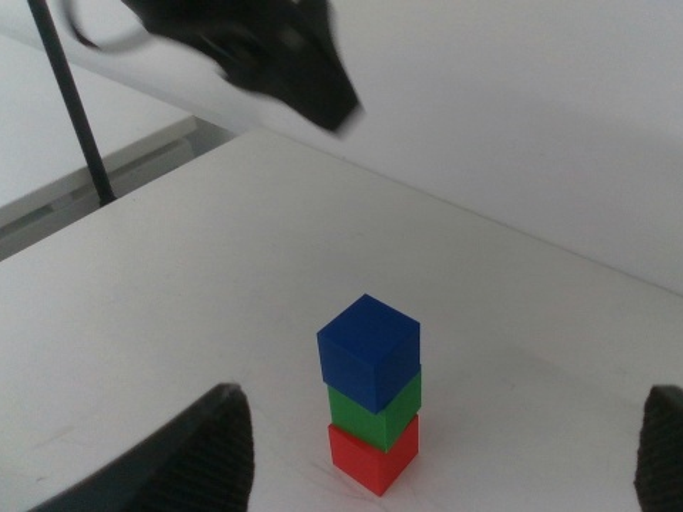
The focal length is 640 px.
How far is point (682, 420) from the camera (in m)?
0.10
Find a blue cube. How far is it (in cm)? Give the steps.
Location: (369, 339)
Opposite edges: (333, 387), (404, 316)
Span in pixels = √((404 − 333)² + (387 − 316)²) = 100 px
True span ≈ 7.1 cm
Distance = focal length × true span ÷ span in pixels = 640 × 7.1 ÷ 100 = 45.4 cm
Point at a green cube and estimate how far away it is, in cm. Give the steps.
Location: (379, 427)
Opposite edges: (333, 423), (418, 409)
Span in pixels = √((418 − 333)² + (423 − 409)²) = 86 px
True span ≈ 6.3 cm
Distance = focal length × true span ÷ span in pixels = 640 × 6.3 ÷ 86 = 46.9 cm
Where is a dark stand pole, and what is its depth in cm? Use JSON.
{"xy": [100, 175], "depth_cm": 81.2}
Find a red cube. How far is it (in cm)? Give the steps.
Location: (373, 467)
Opposite edges: (333, 463), (415, 453)
Span in pixels = √((415 − 333)² + (463 − 453)²) = 83 px
True span ≈ 6.6 cm
Distance = focal length × true span ÷ span in pixels = 640 × 6.6 ÷ 83 = 50.9 cm
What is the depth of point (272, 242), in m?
0.73
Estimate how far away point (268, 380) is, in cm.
58.8
